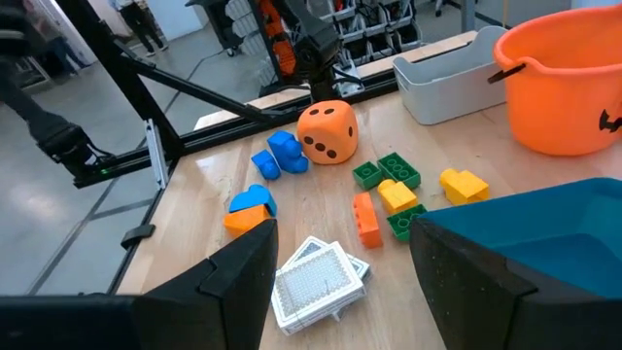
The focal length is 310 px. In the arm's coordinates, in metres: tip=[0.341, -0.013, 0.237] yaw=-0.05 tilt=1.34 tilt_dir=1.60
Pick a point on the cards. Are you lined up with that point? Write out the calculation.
Cards: at (316, 283)
Spot straight below the gripper: below the image
Offset right in the image ≈ -0.066 m
Offset up in the image ≈ 0.123 m
Image right, in the arm's axes = (cos(yaw), sin(yaw)) = (cos(-0.05), sin(-0.05)) = (0.999, -0.050)
Image up, in the arm's axes = (-sin(yaw), cos(yaw)) = (0.050, 0.999)
Move = offset right × image right + offset up × image up = -0.066 × (0.999, -0.050) + 0.123 × (0.050, 0.999) = (-0.060, 0.126) m
Target = tip + move = (0.341, -0.013) + (-0.060, 0.126) = (0.281, 0.113) m
Distance to move = √((-0.060)² + 0.126²) = 0.140 m
Lined up (within 0.02 m)? 0.140 ≥ 0.02, so no
